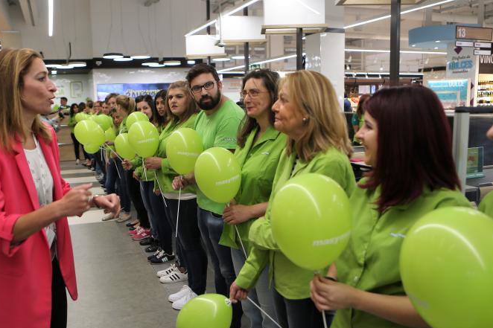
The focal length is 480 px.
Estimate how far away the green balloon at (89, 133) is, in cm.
523.0
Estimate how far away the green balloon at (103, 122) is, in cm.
635.5
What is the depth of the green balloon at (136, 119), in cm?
441.4
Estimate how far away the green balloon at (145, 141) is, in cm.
377.7
